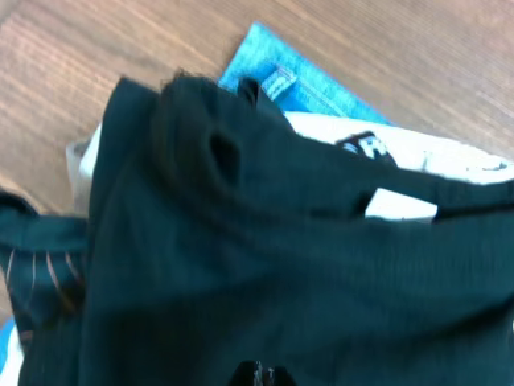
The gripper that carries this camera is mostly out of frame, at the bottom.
> What move in the plane perpendicular to the gripper's axis makes the tool tip face the light blue garment at <300, 89> head-on? Answer in a sentence.
The horizontal and vertical correction to target the light blue garment at <300, 89> is 2.2 centimeters right and 3.3 centimeters up.
> gap between jaw tips and the black fabric at <245, 270>? Answer in a sentence.
The distance from the fingertips to the black fabric at <245, 270> is 11.1 centimeters.
> Depth estimate for the light blue garment at <300, 89>, please. Answer in a sentence.
From where the picture was taken, the light blue garment at <300, 89> is about 27.1 centimeters away.
